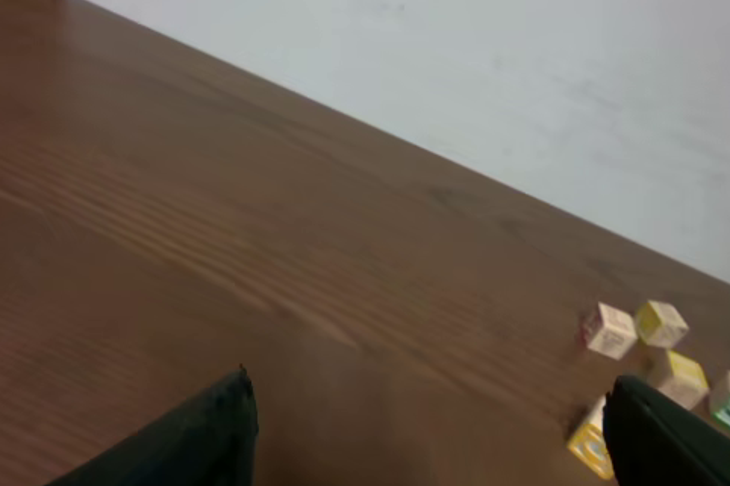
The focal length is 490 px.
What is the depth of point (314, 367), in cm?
29.6
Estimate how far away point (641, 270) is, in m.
0.568
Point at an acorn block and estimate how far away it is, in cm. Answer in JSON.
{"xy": [662, 327], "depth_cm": 43.4}
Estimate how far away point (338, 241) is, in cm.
40.4
